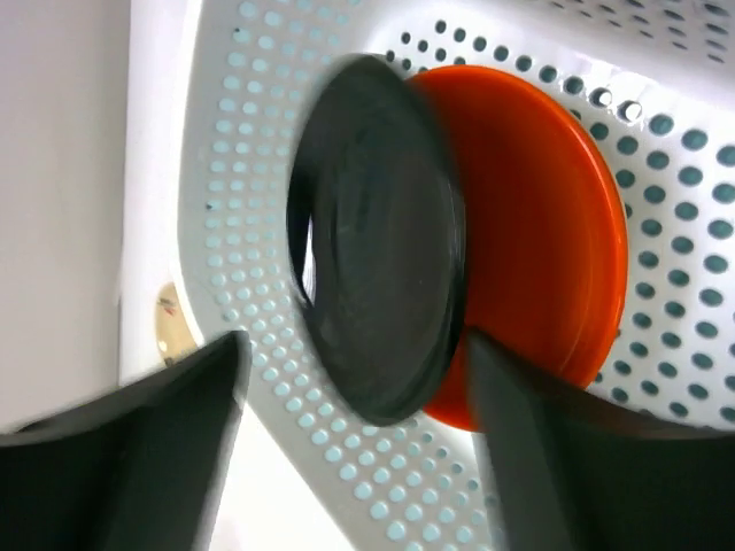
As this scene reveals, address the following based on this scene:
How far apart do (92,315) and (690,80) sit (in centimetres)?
73.3

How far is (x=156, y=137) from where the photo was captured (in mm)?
450

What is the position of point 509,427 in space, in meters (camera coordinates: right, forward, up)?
(0.030, 0.097, -0.032)

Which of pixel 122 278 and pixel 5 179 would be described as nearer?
pixel 5 179

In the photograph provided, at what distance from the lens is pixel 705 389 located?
0.542 ft

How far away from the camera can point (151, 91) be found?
44.0 centimetres

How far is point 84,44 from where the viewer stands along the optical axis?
46.0 centimetres

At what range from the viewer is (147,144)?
0.468 m

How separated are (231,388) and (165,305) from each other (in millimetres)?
404

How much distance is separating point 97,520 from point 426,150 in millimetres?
125

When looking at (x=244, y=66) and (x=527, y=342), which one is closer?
(x=527, y=342)

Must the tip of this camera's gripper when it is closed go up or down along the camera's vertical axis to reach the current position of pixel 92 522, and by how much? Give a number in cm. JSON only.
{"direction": "down", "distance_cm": 1.7}

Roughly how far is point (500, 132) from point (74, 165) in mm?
535

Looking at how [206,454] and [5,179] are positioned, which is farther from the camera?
[5,179]

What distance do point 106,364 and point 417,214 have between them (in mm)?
746

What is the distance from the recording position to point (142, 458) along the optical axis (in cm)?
8.0

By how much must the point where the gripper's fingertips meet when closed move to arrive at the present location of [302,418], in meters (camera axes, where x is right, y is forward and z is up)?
(-0.030, 0.090, -0.054)

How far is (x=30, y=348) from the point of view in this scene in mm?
621

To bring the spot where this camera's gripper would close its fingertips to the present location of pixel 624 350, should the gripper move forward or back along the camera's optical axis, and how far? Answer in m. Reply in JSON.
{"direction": "forward", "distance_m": 0.033}

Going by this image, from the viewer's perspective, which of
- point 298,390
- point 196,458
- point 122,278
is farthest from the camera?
point 122,278

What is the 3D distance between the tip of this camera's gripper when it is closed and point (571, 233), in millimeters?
83

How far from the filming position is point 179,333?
48.9 cm

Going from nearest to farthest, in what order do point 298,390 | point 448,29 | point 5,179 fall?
point 448,29 → point 298,390 → point 5,179

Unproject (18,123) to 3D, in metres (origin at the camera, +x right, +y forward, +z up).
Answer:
(-0.362, 0.463, 0.160)

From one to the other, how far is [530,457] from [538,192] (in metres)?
0.104

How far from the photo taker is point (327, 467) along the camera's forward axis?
0.222 m

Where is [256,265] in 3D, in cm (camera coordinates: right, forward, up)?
(-7.1, 28.7, 0.8)
